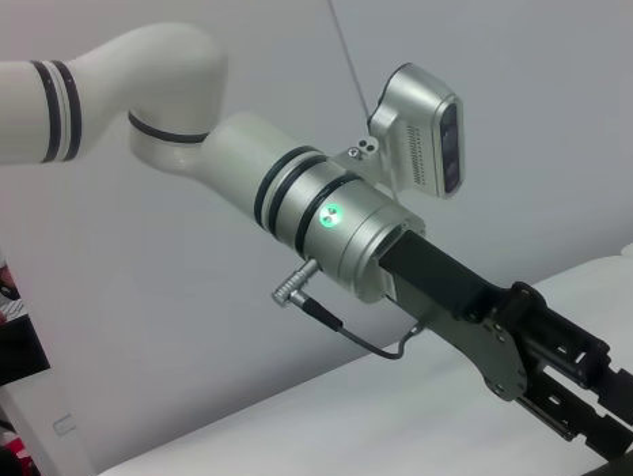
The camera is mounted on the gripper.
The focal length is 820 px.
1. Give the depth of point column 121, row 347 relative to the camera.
0.853 meters
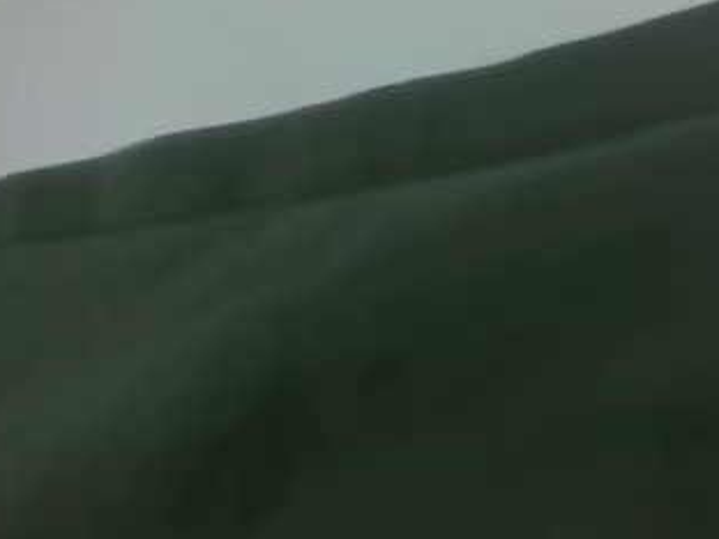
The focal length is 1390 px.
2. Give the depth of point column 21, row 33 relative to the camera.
0.407 meters
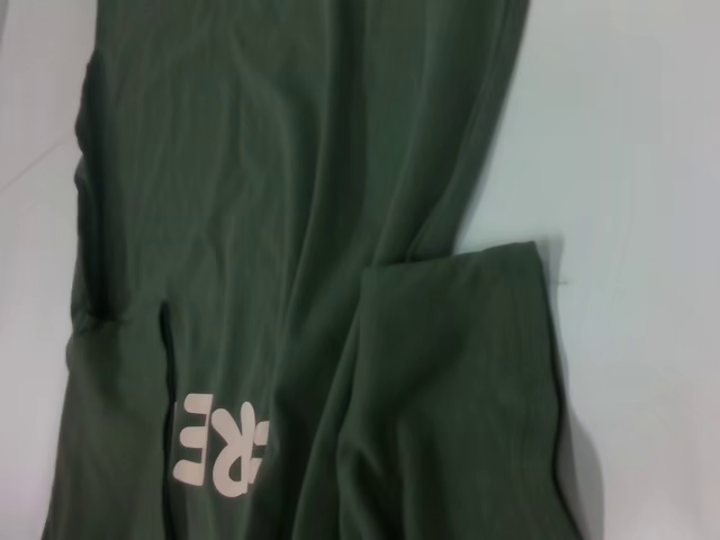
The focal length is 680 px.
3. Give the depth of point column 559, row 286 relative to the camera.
0.262 meters
